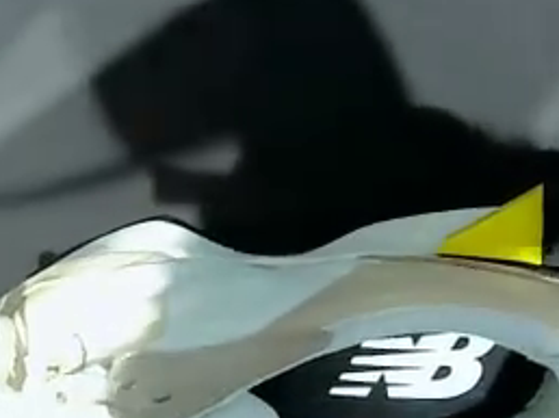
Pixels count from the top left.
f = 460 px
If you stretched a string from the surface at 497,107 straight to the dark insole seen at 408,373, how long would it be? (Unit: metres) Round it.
They're about 0.11 m apart.
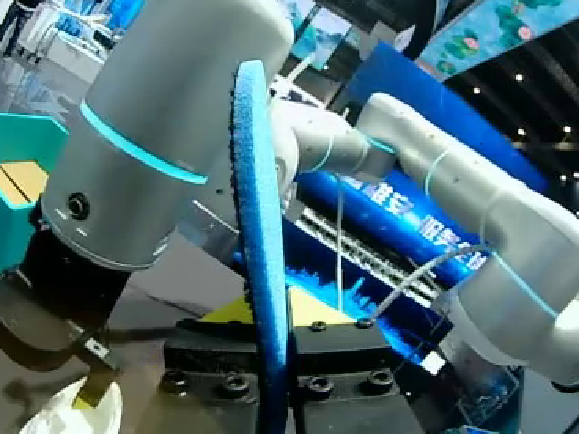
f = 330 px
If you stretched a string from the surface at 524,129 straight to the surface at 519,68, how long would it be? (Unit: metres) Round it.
They're about 1.84 m apart.
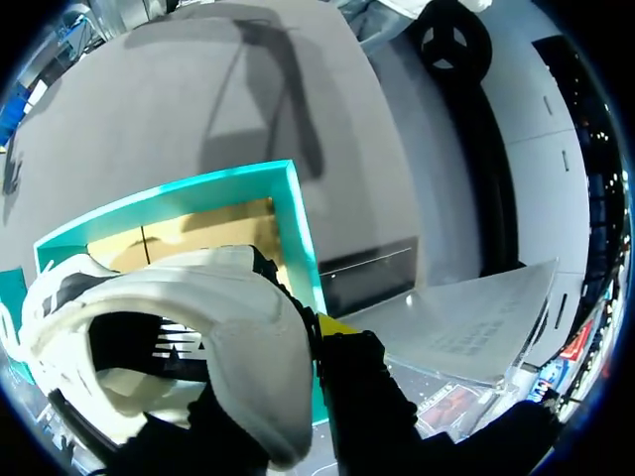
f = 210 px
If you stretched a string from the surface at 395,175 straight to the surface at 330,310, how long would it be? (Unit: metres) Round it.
They're about 0.28 m apart.
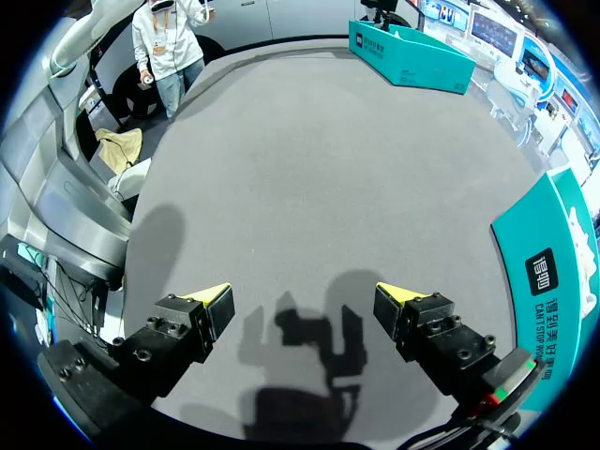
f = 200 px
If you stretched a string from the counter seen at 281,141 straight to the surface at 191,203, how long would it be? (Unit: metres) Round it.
They're about 0.18 m apart.
